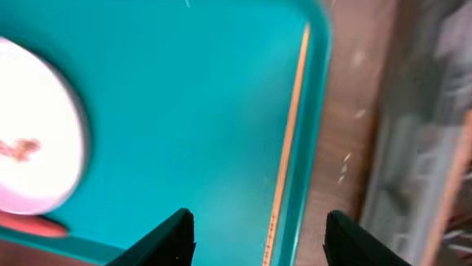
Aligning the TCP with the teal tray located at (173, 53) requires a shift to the left.
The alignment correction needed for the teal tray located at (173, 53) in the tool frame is 8.0 cm left and 3.2 cm up.
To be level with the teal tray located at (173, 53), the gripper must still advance 17.8 cm.
